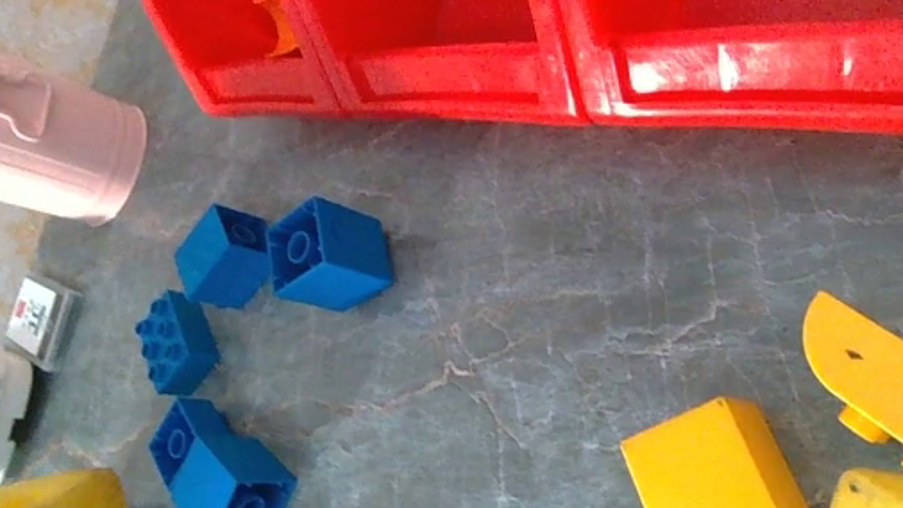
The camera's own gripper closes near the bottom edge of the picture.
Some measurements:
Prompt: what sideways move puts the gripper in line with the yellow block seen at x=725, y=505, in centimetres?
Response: Probably 6.1 centimetres to the right.

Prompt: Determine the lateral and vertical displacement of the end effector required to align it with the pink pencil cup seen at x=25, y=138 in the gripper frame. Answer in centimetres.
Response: Go 27.1 centimetres to the left and 5.4 centimetres down.

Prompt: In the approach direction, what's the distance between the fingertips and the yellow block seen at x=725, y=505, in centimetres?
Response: Roughly 5.7 centimetres.

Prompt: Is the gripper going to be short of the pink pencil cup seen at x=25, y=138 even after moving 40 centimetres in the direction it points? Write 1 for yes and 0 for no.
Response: 0

